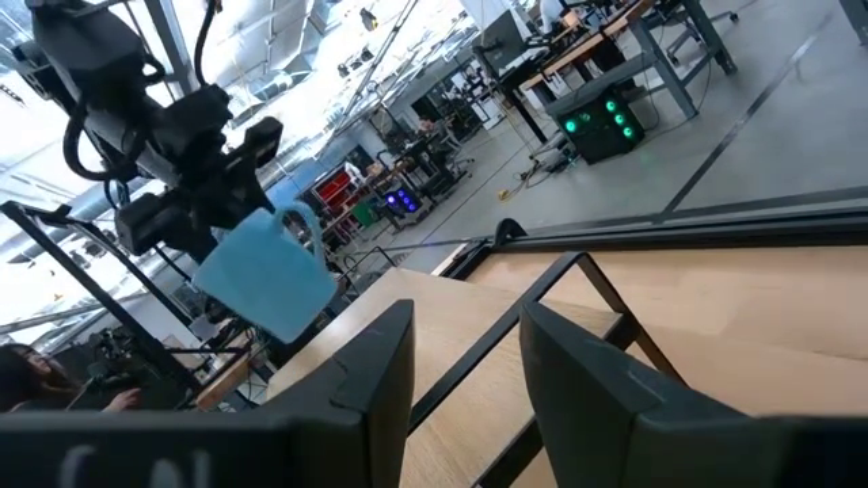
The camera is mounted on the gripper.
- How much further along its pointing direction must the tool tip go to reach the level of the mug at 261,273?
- 0.233 meters
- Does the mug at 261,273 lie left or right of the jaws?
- Left
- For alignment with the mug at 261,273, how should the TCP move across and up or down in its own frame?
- 0.153 meters to the left, 0.095 meters down
